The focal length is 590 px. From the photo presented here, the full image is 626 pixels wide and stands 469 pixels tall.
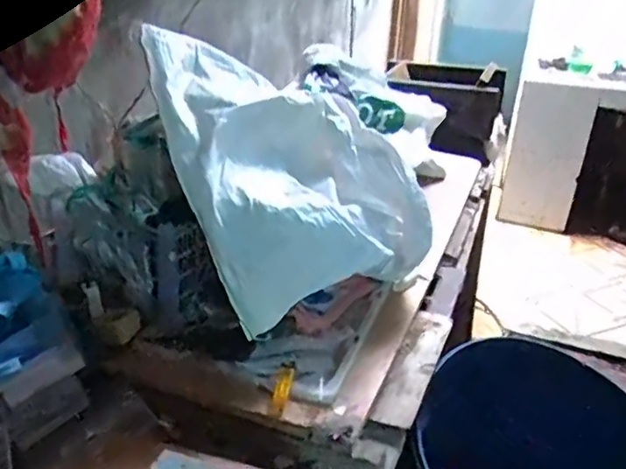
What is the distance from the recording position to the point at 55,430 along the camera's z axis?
764mm

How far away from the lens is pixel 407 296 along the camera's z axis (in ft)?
3.782

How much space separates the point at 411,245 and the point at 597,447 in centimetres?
59.0

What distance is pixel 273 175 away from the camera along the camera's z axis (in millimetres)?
1049

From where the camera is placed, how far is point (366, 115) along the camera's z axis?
158.9 centimetres

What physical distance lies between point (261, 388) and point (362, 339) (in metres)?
0.189

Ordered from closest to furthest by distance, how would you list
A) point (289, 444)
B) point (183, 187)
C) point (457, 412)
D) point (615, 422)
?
point (289, 444) < point (183, 187) < point (615, 422) < point (457, 412)

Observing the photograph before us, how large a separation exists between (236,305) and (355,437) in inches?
10.51

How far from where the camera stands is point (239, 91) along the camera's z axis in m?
1.157

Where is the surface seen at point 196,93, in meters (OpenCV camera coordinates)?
(-0.192, -0.234, 0.974)

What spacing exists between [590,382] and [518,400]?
0.494 ft

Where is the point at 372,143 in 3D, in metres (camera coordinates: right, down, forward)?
(0.113, -0.173, 1.115)

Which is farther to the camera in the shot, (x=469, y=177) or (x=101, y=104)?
(x=469, y=177)

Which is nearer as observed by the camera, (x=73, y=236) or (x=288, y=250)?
(x=288, y=250)

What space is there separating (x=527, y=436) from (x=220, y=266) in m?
0.791

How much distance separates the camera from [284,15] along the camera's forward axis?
5.779ft

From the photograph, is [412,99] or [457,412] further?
[412,99]

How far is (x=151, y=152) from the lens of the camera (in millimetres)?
971

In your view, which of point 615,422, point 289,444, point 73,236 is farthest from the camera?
point 615,422

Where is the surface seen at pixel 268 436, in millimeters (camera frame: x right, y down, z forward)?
(-63, 286, 835)

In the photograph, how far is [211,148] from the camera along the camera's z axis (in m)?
0.940

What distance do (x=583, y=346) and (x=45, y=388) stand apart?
2.111m

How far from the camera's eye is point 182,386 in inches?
34.81
